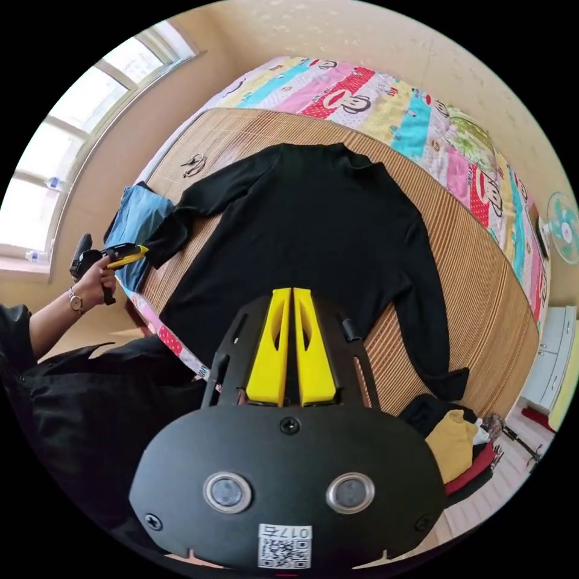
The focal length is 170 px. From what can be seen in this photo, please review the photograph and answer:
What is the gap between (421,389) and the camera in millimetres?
409

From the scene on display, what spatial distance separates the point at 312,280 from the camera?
0.461 meters

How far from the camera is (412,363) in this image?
0.418 m

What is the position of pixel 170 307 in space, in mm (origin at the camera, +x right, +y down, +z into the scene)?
(-416, 44, 504)

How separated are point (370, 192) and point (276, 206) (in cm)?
29.4

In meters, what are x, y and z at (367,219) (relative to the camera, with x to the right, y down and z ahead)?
(0.229, -0.223, 0.439)

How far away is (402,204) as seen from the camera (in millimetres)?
416

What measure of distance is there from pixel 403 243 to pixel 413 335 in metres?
0.277

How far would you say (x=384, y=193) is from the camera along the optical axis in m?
0.422

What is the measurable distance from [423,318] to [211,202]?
2.546 feet

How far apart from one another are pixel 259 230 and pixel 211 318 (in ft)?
1.006

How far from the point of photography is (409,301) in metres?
0.423

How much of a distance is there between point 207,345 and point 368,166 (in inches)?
29.85

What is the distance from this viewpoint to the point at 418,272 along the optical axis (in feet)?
1.376

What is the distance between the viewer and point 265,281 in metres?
0.472

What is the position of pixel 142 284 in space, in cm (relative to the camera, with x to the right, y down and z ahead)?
(-62.5, -4.4, 55.4)

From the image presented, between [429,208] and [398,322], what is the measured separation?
40.5cm

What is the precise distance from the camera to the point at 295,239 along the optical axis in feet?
1.526
